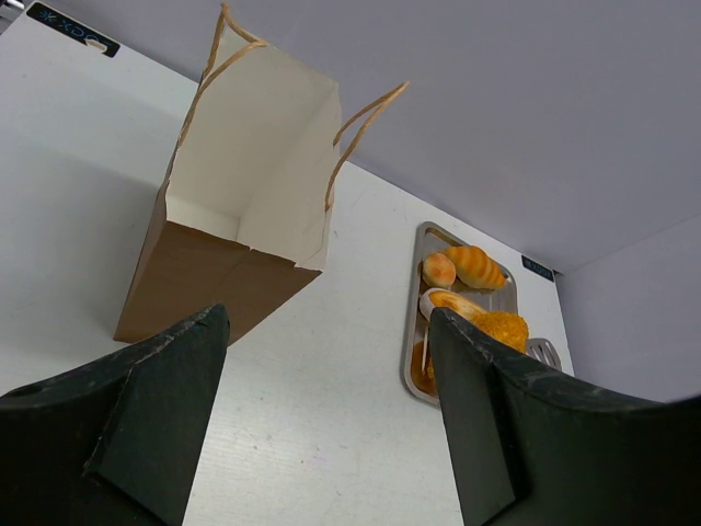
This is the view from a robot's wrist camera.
Pretend the robot grabs the loaf seen at x=478, y=271 and brings it to the brown bag seen at x=264, y=258. Does the gripper carry it left or right in the frame? left
With the camera as the reference point, is the brown bag seen at x=264, y=258 closer or farther than the loaf seen at x=478, y=271? closer
The loaf seen at x=478, y=271 narrower than 0.15 meters? True or false? True
